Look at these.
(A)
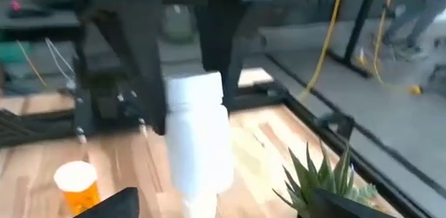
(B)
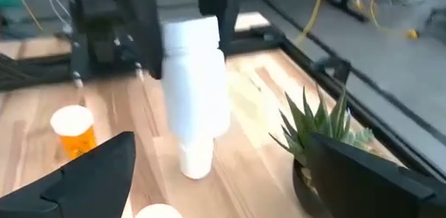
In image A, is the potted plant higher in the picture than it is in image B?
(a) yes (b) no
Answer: b
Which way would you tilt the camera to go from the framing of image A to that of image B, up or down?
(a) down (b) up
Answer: a
